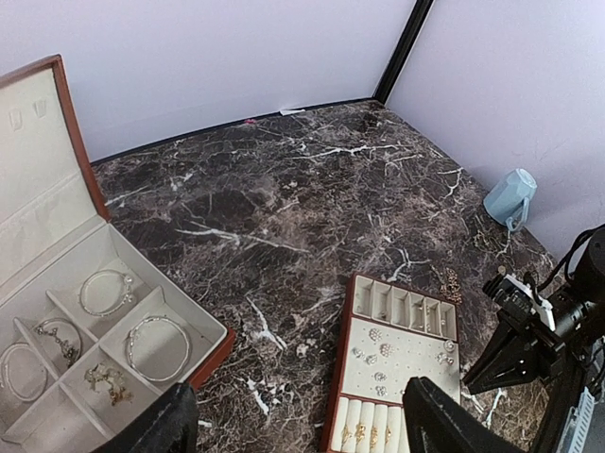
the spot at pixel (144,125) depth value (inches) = 18
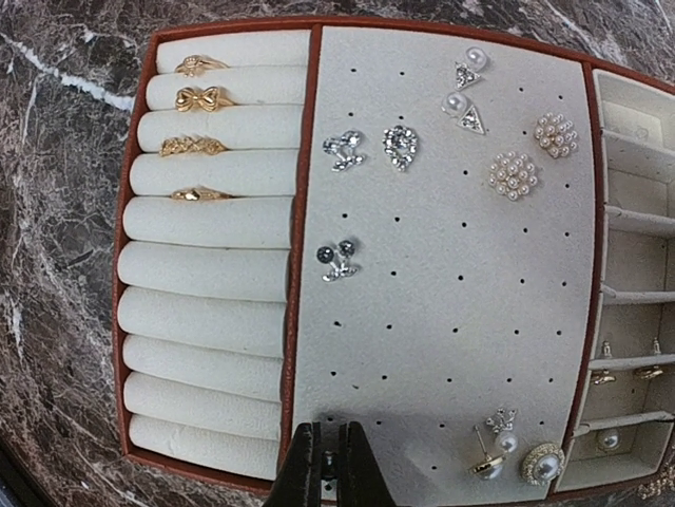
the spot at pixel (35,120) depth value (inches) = 5
